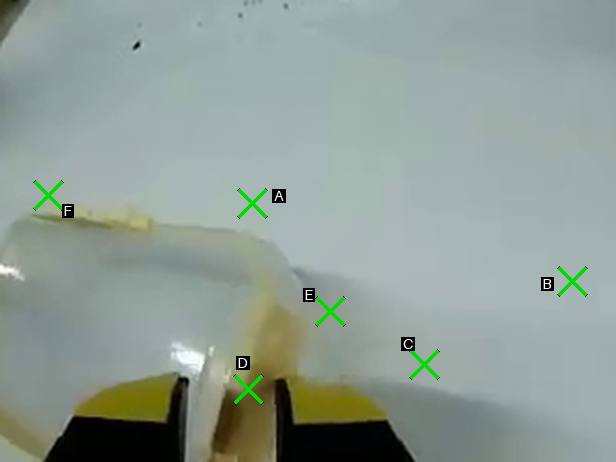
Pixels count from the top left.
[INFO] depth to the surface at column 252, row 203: 0.240 meters
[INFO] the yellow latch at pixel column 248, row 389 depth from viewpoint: 0.124 meters
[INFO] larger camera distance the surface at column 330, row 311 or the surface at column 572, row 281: the surface at column 330, row 311
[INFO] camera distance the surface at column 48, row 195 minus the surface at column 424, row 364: 0.152 meters
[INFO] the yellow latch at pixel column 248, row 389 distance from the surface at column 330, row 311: 0.081 meters
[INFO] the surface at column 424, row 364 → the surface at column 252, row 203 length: 0.127 meters
